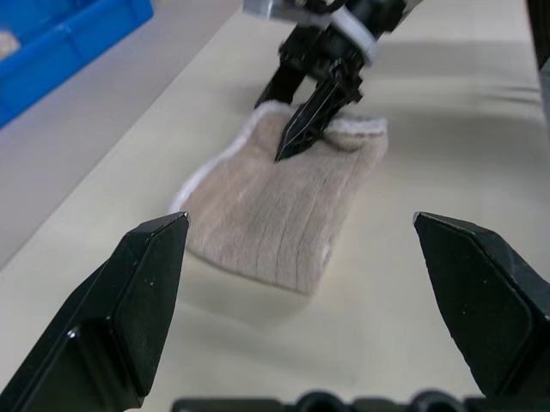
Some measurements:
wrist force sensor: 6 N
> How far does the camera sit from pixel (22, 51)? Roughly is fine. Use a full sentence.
From the lens, pixel (22, 51) is about 0.38m away.
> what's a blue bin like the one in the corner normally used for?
holding or storing things
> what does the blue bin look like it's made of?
It looks like plastic.
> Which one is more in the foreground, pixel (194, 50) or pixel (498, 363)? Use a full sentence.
Depth-wise, of pixel (194, 50) and pixel (498, 363), the nearer is pixel (498, 363).
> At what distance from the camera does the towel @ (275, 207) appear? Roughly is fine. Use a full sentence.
In this image, the depth of the towel @ (275, 207) is roughly 0.24m.
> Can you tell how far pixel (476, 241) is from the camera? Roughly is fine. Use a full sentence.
Pixel (476, 241) sits 0.07m from the camera.
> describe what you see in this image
A black robot gripper is pinching a folded beige cloth with white edging on a pale tabletop, with a blue bin in the upper left and another gripper's black fingers in the foreground.
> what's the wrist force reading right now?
6 N
